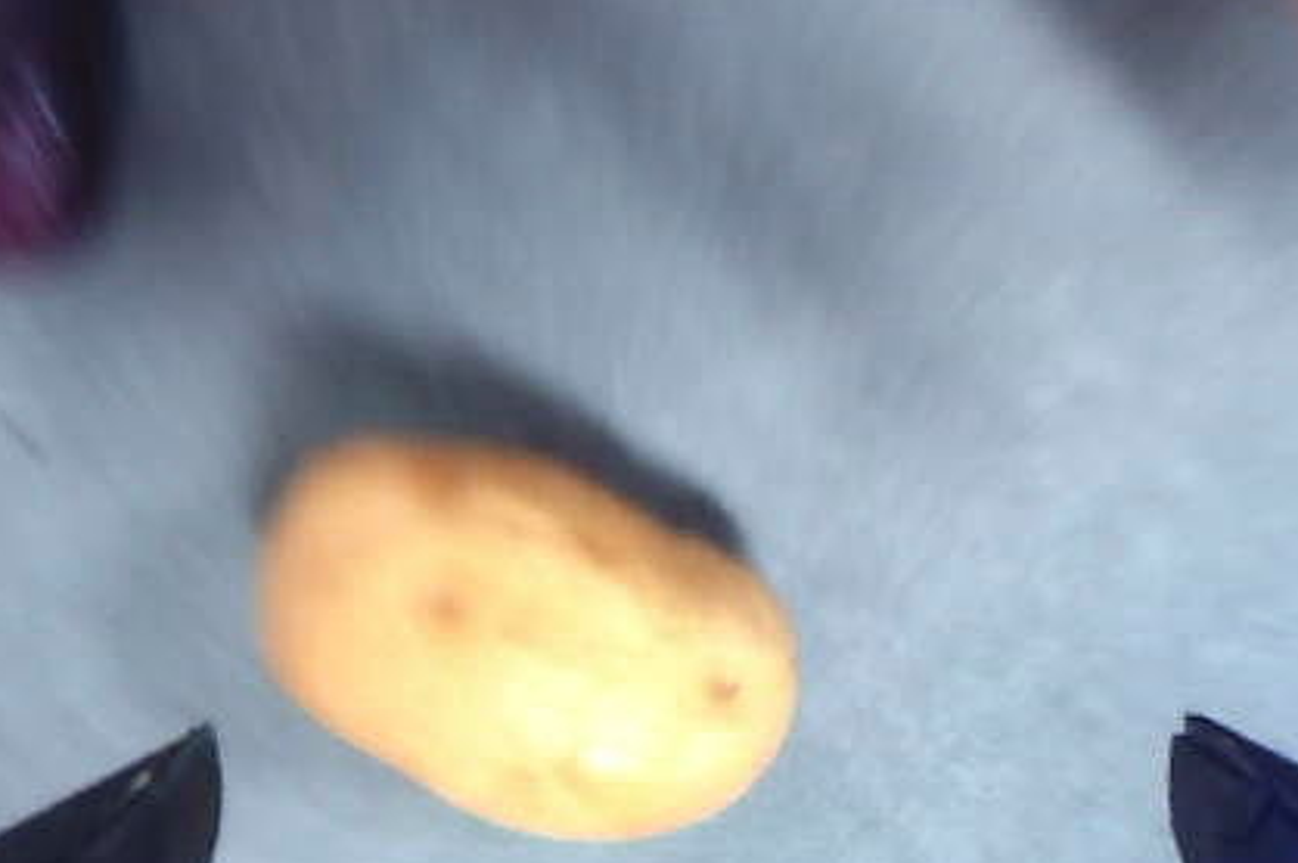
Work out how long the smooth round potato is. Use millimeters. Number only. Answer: 93
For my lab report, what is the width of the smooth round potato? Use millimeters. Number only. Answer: 57
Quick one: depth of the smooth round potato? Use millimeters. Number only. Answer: 220
